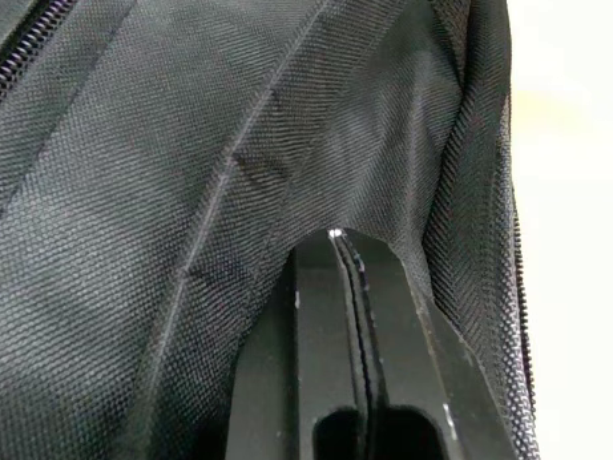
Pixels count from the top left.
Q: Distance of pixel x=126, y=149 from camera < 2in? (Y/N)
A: N
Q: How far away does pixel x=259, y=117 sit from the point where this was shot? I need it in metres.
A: 0.092m
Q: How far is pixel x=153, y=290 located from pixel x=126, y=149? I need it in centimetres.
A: 2.3cm
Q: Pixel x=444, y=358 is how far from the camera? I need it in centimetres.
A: 6.5cm
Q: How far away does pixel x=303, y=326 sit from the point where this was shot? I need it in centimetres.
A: 6.6cm
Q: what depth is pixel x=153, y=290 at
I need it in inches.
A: 3.0in
